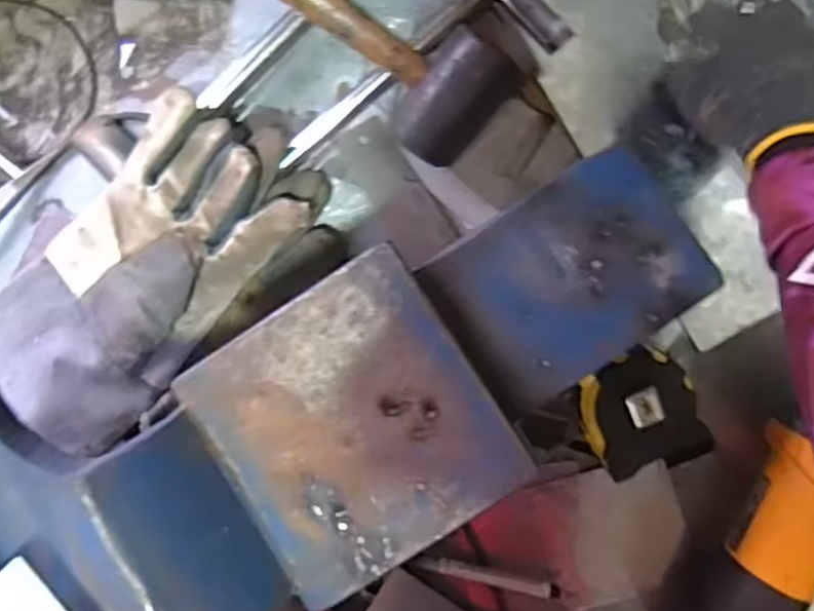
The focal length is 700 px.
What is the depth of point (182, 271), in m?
0.51
